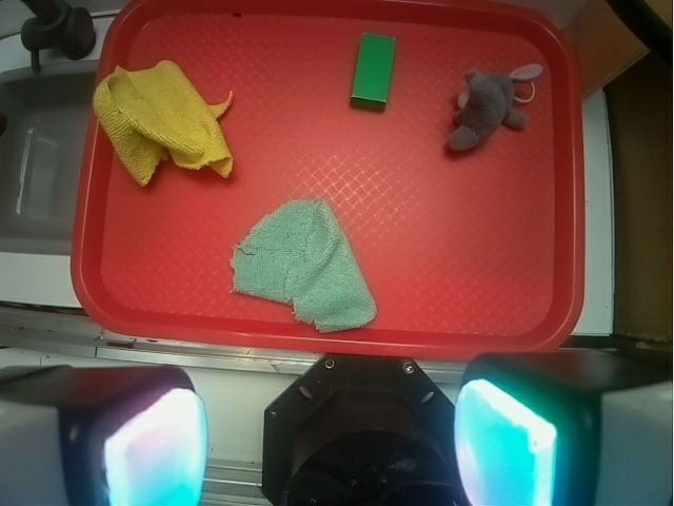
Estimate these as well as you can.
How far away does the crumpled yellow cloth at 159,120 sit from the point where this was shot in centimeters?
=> 27.3 centimetres
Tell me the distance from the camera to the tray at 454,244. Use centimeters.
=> 28.7 centimetres
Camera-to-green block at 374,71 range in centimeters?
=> 28.7 centimetres
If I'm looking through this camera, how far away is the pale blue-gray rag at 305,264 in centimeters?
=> 28.0 centimetres
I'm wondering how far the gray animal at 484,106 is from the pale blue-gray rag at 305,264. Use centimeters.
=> 18.5 centimetres
